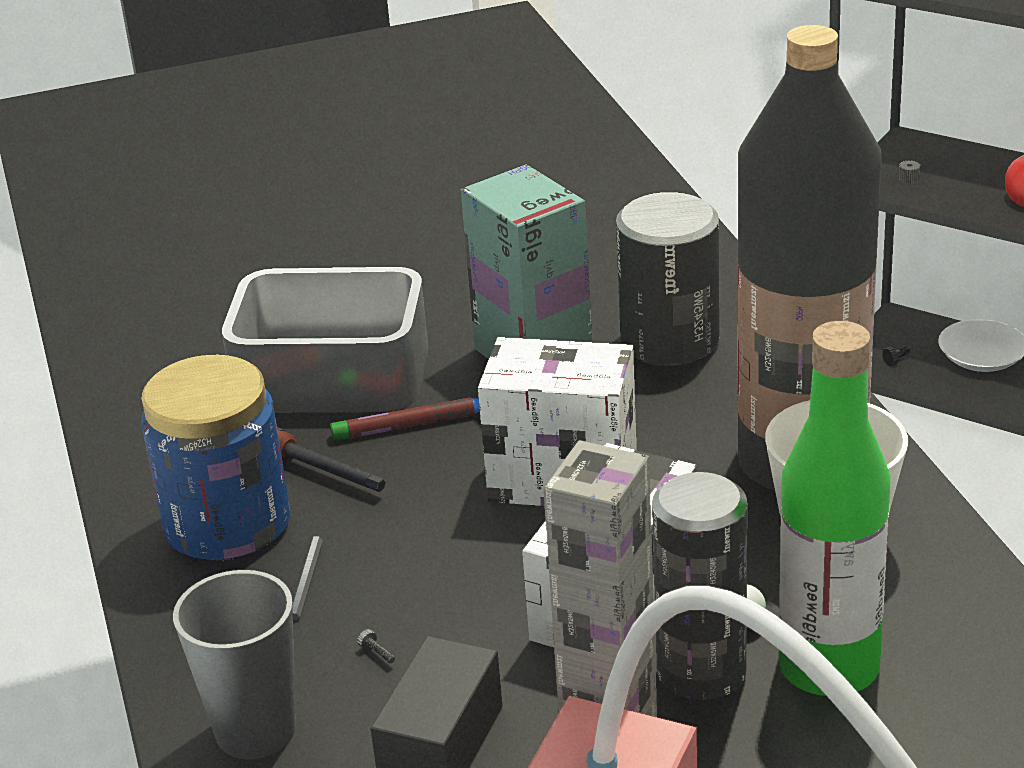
If you measured straight from the bottle @ (801, 235) to the marker @ (404, 418) with a ruler, what would you get in feet? Leave out the unit. Answer: 1.1
Check which of the bottle @ (801, 235) and the marker @ (404, 418) is farther from the camera. Answer: marker
Next, the distance between the surface at (531, 526) and the jar @ (215, 457). Answer in feet. Leave out the unit. Answer: 0.7
